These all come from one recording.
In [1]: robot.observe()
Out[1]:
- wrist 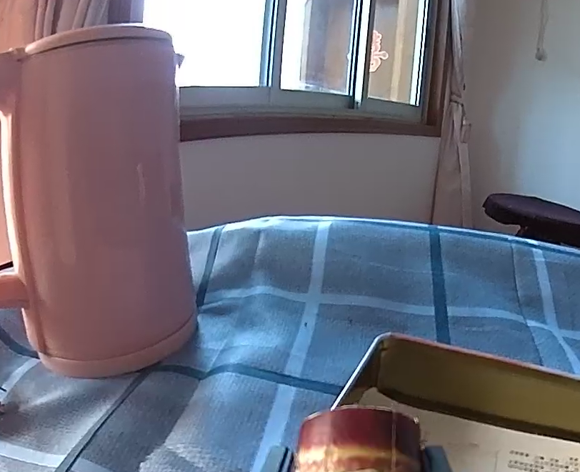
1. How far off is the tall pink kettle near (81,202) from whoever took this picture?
25.4 centimeters.
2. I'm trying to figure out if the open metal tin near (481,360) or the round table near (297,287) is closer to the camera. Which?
The open metal tin.
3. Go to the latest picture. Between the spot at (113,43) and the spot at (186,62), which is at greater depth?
The spot at (186,62).
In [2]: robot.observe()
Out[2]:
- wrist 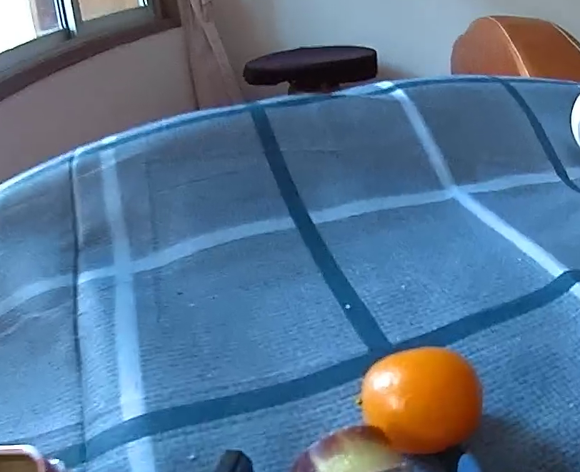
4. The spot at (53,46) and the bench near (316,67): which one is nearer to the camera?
The spot at (53,46).
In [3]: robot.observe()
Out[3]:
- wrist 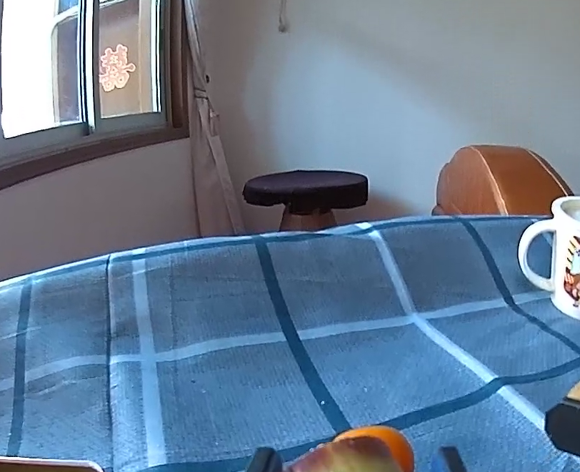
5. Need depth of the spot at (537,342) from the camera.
29.3 centimeters.
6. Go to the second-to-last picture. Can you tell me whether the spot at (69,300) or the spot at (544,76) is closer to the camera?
The spot at (69,300).
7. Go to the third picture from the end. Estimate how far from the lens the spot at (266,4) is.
133.9 centimeters.
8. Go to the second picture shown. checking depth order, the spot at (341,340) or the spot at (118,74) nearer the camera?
The spot at (341,340).
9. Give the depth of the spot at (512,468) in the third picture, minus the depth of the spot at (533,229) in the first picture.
-164.1 centimeters.
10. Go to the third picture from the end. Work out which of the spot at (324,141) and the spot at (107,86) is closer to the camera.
The spot at (107,86).
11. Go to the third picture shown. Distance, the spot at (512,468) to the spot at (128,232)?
181.7 centimeters.
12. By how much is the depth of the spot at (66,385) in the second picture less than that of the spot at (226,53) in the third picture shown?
222.6 centimeters.
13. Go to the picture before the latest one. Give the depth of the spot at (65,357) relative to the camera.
18.7 centimeters.
